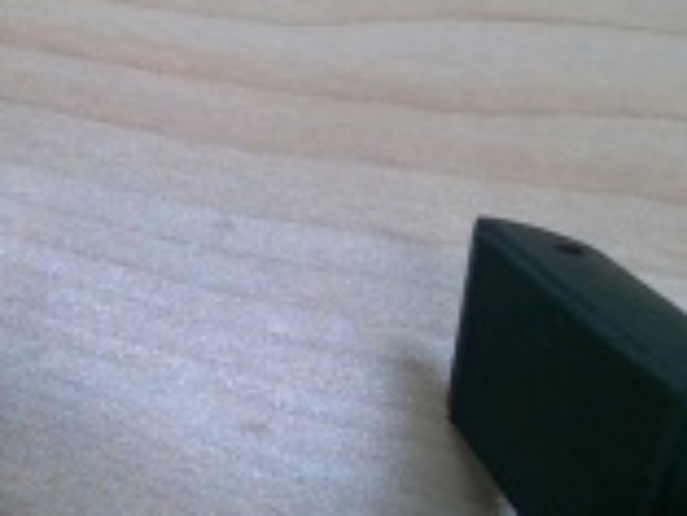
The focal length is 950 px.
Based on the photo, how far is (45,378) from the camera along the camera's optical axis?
0.336 feet

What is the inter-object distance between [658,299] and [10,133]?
0.077 metres

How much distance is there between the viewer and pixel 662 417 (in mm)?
70

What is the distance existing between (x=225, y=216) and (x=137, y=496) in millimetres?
36

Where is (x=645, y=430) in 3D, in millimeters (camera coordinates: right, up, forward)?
(20, -12, 72)

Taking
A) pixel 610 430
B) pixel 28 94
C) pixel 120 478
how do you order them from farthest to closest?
pixel 28 94
pixel 120 478
pixel 610 430

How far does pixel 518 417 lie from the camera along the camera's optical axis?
3.44 inches

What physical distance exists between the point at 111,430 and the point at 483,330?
0.132ft

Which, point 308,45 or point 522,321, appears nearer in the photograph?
point 522,321

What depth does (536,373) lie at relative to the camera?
0.085 meters

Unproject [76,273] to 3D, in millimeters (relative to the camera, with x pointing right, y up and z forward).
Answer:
(-31, -2, 109)

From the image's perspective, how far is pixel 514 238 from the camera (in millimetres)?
92

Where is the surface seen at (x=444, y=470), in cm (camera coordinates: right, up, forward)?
(1.0, -2.3, 10.7)

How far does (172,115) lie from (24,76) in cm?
2.1

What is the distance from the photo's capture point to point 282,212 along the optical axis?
0.392ft

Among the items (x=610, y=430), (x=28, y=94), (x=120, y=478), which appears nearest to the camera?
(x=610, y=430)

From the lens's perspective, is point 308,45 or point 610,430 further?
point 308,45

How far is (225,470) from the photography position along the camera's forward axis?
102mm

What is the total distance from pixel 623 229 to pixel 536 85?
0.077 ft

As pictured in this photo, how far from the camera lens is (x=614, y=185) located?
131 millimetres

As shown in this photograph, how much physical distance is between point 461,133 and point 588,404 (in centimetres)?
5.9

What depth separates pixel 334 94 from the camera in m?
0.130

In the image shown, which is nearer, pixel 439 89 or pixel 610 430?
pixel 610 430
